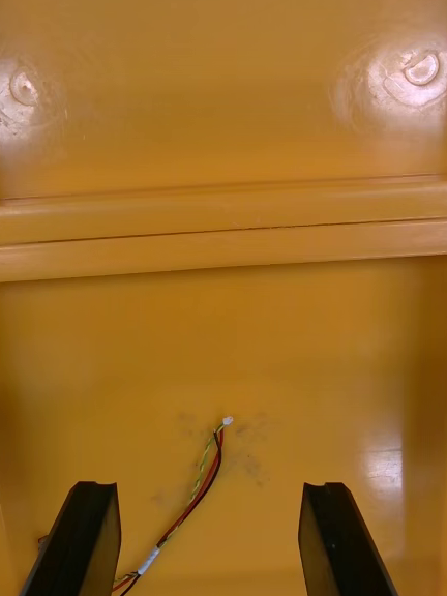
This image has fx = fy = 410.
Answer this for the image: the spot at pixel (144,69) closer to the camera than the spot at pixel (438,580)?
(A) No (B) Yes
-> (B)
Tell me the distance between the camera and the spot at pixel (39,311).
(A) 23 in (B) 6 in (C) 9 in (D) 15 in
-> (C)
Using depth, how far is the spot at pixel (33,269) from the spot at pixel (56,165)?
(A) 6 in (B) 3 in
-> (B)
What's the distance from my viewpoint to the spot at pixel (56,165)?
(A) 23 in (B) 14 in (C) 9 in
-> (C)
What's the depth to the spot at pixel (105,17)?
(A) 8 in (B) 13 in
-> (A)
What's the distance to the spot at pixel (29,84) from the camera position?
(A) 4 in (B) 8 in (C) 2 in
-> (B)
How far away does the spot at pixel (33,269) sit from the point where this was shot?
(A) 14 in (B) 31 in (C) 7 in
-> (C)
